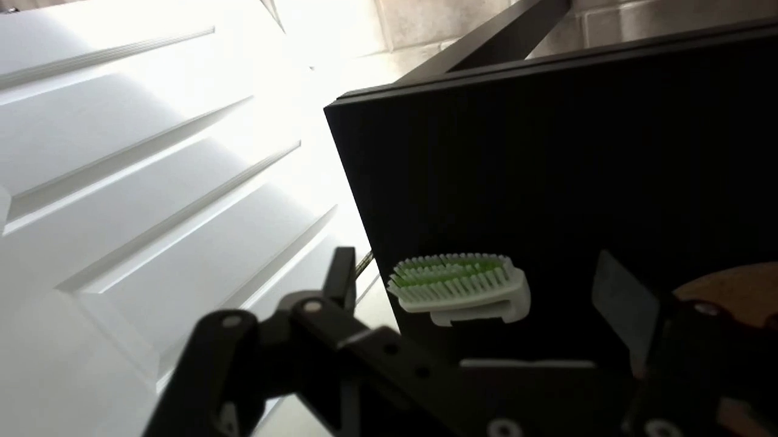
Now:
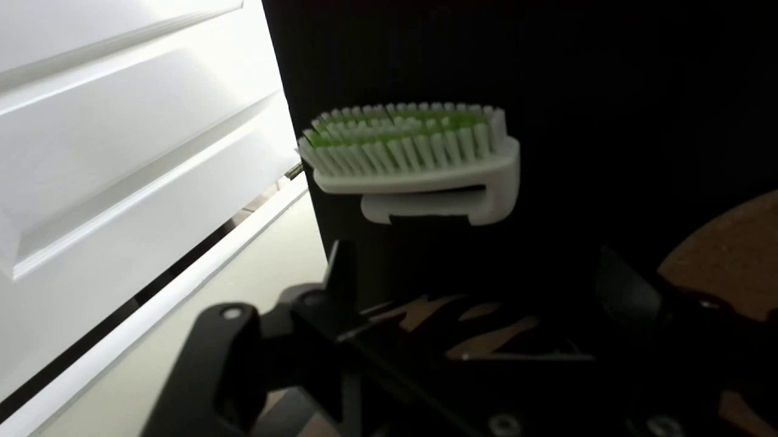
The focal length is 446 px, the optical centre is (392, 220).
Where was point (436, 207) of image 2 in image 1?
[480, 313]
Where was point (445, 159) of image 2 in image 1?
[481, 288]
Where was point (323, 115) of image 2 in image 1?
[400, 263]
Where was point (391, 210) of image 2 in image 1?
[451, 317]
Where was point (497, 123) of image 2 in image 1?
[507, 265]
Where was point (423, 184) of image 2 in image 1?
[469, 303]
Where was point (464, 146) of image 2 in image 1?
[491, 280]
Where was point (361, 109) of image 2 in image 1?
[424, 258]
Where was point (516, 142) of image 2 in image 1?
[522, 272]
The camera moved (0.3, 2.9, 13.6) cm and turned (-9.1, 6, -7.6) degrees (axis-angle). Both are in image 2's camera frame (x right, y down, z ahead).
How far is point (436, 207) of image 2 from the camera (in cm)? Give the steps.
In image 1: (480, 313)
Lens distortion: small
Without the rotation = (480, 313) rotated by (9.1, -6, 7.6) degrees = (423, 248)
Shift in y = 248 - 207 = 41 px
Pixels from centre = 248 - 220 = 28 px
Depth = (focal length * move down - pixels from centre * move ahead) / shift = (446 * 2.9 - 28 * 13.6) / 41 = (1293.4 - 380.8) / 41 = 912.6 / 41 = 22.3 cm
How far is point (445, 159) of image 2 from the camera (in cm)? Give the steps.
In image 1: (481, 288)
Lens distortion: small
Without the rotation = (481, 288) rotated by (9.1, -6, 7.6) degrees = (428, 224)
Shift in y = 224 - 159 = 65 px
Pixels from centre = 224 - 220 = 4 px
Depth = (focal length * move down - pixels from centre * move ahead) / shift = (446 * 2.9 - 4 * 13.6) / 65 = (1293.4 - 54.4) / 65 = 1239 / 65 = 19.1 cm
